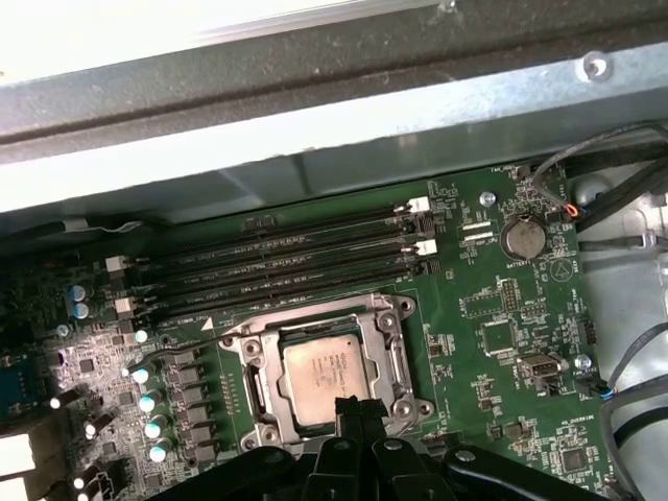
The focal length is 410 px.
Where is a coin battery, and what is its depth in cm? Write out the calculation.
Location: (521, 237)
Edge pixels: (500, 236), (546, 236)
Span in pixels = 546 - 500 = 46 px
Physical span ≈ 2.3 cm
Depth = focal length · physical span / span in pixels = 410 · 2.3 / 46 = 20.5 cm
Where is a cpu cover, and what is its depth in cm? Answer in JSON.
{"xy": [396, 350], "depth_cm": 20.9}
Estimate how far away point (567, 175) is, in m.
0.233
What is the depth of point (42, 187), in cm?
6.4
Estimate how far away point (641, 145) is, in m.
0.230
